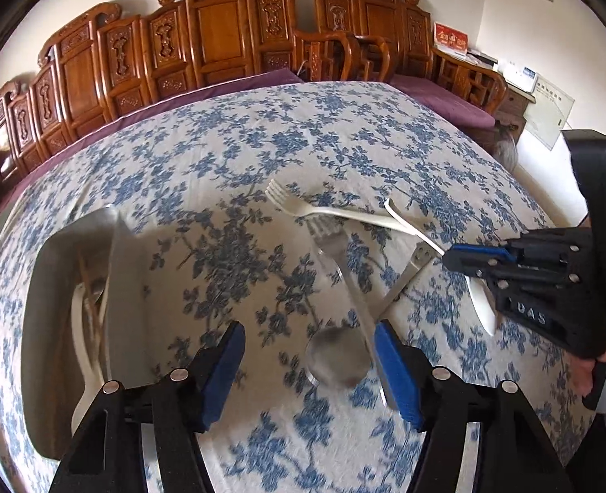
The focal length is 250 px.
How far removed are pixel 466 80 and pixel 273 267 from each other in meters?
1.38

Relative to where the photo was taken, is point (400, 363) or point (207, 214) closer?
point (400, 363)

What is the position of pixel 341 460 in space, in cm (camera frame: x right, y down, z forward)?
(2.3, 13.3, 11.3)

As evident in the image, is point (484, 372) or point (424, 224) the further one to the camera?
point (424, 224)

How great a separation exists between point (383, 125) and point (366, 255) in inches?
10.83

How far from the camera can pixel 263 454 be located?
116mm

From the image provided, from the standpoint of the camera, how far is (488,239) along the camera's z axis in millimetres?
223

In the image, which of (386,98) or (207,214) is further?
(386,98)

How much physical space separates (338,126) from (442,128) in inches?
8.53

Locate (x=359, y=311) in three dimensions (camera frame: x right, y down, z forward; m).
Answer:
(0.042, 0.048, 0.178)

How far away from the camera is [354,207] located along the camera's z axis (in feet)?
0.80

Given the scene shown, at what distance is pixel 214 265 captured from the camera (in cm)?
20.2

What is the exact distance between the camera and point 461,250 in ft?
0.55

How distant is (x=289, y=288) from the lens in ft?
0.62

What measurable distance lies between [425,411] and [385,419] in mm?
95

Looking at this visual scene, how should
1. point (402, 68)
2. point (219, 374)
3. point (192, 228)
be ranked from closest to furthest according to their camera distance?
point (219, 374) → point (192, 228) → point (402, 68)

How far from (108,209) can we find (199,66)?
3.434 feet

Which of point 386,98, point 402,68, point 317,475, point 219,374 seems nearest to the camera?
point 219,374

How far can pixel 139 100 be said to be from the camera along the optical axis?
2.696ft

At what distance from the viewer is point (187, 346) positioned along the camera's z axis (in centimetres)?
15.9

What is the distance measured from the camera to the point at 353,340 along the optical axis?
0.16 metres

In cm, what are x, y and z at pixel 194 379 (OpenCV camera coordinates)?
(-3.8, 4.5, 7.2)

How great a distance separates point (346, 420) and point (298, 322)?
77mm
